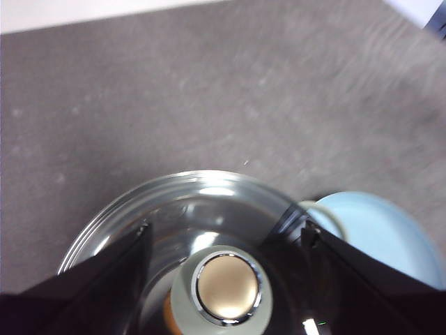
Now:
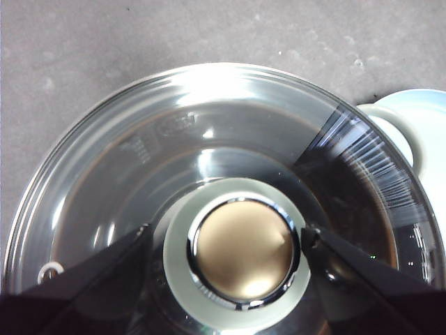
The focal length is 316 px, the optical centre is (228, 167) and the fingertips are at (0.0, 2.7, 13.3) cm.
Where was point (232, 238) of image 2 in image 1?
[221, 278]
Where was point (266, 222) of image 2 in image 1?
[242, 270]
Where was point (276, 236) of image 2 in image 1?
[248, 280]
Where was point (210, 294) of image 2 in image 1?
[205, 314]
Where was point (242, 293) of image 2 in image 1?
[225, 314]
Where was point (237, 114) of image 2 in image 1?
[218, 206]
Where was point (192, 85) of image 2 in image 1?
[187, 185]
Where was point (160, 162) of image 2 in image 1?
[160, 239]
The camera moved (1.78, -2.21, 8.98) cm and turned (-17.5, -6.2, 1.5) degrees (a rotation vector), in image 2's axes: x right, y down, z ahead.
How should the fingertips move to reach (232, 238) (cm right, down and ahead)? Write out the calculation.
Same point in image 1: (221, 278)
Lens distortion: small
With the camera's turn undone = (221, 278) rotated by (17.5, 6.2, -1.5) degrees = (256, 177)
Shift in y = 177 - 238 = -61 px
Pixels from centre = 177 - 167 = 10 px
Depth = (focal length · move down - pixels from centre · move ahead) / shift = (316 · (-2.21) - 10 · 8.98) / (-61) = (-698.36 - 89.8) / (-61) = -788.16 / (-61) = 12.9 cm
Right of the camera = (x - centre x) · depth / focal length = (232 - 228) · 12.9 / 316 = 0.2 cm
Down from the camera = (y - centre y) · depth / focal length = (238 - 167) · 12.9 / 316 = 2.9 cm
Offset = (right, down, depth) - fingertips = (0.2, 2.9, 12.9) - (0.0, 2.7, 13.3) = (0.2, 0.2, -0.4) cm
Between the fingers? yes
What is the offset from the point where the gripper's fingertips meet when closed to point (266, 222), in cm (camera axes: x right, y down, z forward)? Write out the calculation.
Same point in image 1: (242, 270)
Lens distortion: small
With the camera's turn undone = (242, 270) rotated by (17.5, 6.2, -1.5) degrees = (277, 170)
Shift in y = 170 - 222 = -52 px
Pixels from centre = 170 - 167 = 3 px
Depth = (focal length · move down - pixels from centre · move ahead) / shift = (316 · (-2.21) - 3 · 8.98) / (-52) = (-698.36 - 26.94) / (-52) = -725.3 / (-52) = 13.9 cm
Right of the camera = (x - centre x) · depth / focal length = (266 - 228) · 13.9 / 316 = 1.7 cm
Down from the camera = (y - centre y) · depth / focal length = (222 - 167) · 13.9 / 316 = 2.4 cm
Offset = (right, down, depth) - fingertips = (1.7, 2.4, 13.9) - (0.0, 2.7, 13.3) = (1.7, -0.3, 0.6) cm
Between the fingers? maybe
